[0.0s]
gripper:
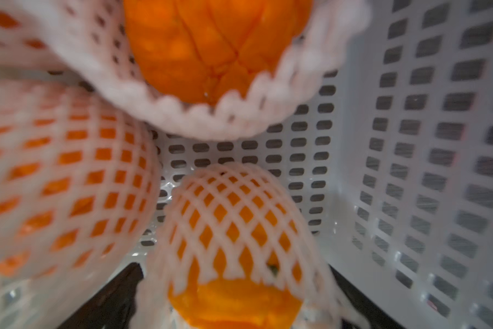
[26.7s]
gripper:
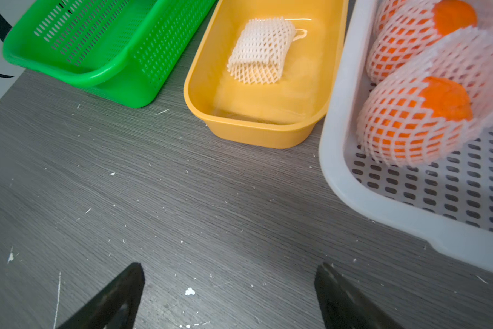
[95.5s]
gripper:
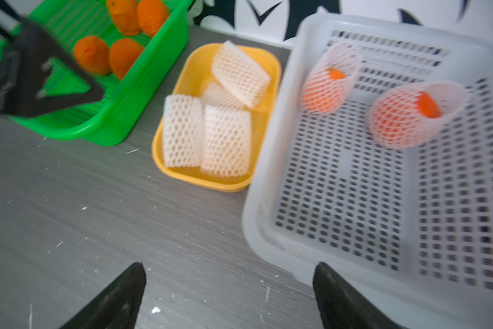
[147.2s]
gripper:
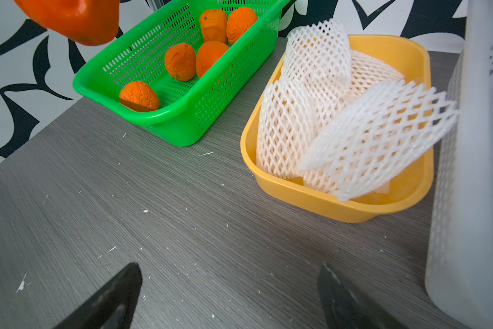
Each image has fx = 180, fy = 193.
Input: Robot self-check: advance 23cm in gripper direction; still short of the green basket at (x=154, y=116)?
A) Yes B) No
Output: B
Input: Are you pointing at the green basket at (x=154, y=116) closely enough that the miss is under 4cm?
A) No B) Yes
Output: A
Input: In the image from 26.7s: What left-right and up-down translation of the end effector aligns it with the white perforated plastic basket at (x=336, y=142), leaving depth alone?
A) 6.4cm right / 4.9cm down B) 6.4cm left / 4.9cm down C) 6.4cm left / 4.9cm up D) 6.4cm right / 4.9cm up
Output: D
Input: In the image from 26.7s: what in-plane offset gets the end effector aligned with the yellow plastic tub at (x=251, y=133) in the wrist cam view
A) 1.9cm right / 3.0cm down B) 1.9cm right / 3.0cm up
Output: B
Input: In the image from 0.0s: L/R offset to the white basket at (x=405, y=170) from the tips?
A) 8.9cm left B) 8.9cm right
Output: B
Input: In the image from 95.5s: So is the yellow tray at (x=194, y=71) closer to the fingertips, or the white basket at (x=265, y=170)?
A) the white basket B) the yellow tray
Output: A
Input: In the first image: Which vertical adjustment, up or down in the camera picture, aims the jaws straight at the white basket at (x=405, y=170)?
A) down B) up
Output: B
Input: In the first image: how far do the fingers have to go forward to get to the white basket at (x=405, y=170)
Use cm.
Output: 2.2cm
